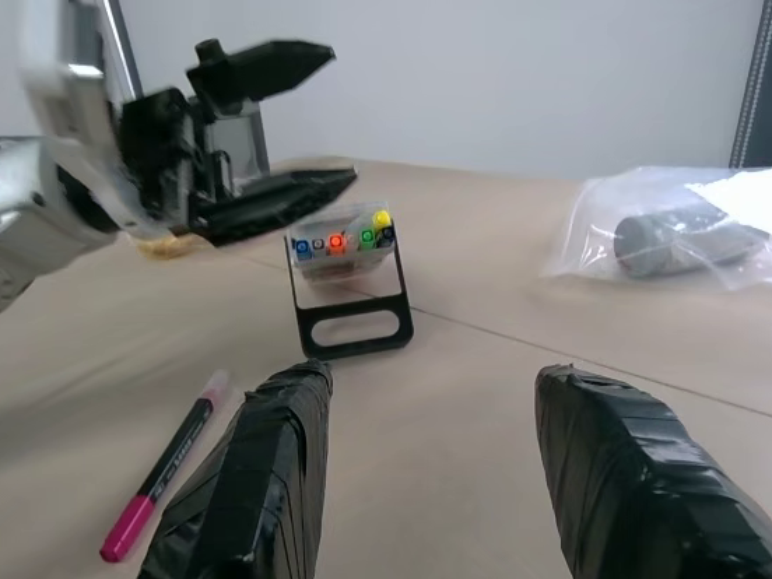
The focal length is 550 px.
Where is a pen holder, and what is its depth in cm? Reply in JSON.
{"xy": [343, 248], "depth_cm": 35.5}
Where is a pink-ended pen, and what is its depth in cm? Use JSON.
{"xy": [127, 527], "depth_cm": 25.2}
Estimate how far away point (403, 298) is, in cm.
37.5
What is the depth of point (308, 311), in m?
0.37
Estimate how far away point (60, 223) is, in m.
0.27
